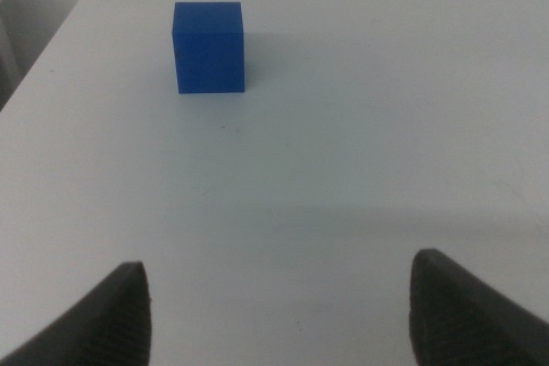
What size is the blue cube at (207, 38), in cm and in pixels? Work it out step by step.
Physical size ~ 6.8 cm
Edges: (207, 3), (209, 92)
Apparent size = sqrt((209 - 207)**2 + (92 - 3)**2) = 89 px
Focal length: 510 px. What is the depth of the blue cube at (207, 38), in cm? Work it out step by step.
Distance from the camera = focal length * physical size / apparent size = 510 * 6.8 / 89 = 39.0 cm
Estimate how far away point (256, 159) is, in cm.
33.5
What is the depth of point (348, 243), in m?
0.28
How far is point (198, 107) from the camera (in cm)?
38.1
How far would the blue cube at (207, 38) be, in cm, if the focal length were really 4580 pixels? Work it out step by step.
Distance from the camera = focal length * physical size / apparent size = 4580 * 6.8 / 89 = 349.9 cm
